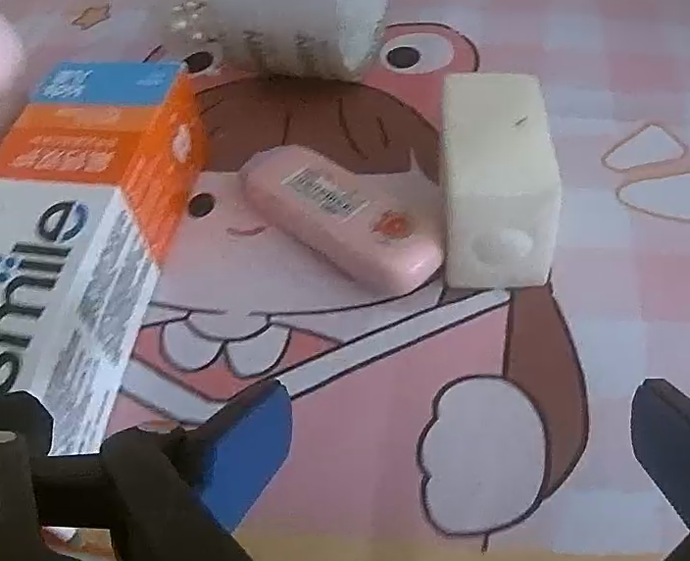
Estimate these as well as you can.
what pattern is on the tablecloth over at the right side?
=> pink and white checks
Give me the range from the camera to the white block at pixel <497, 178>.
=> around 18.6 cm
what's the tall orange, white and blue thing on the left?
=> a printed box or carton
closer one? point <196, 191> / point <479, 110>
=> point <479, 110>
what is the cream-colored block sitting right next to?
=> it's right next to the pink rounded bar with a label on it.
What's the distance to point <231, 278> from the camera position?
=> around 22.7 cm
